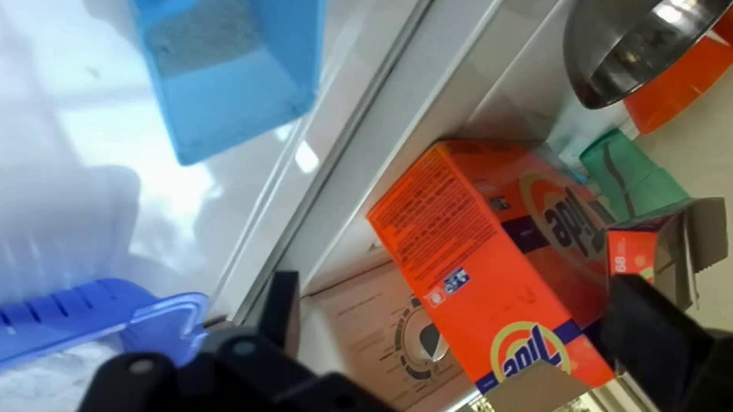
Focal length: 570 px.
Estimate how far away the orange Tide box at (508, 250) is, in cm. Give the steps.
Physical span ≈ 21.2 cm
Endpoints: (439, 142), (596, 386)
Span in the image = sqrt((596 - 439)^2 + (386 - 142)^2) = 290 px
Depth = focal length * physical span / span in the image = 570 * 21.2 / 290 = 41.7 cm
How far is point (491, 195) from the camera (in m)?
0.45
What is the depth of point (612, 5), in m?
0.35
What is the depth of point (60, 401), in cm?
34.9
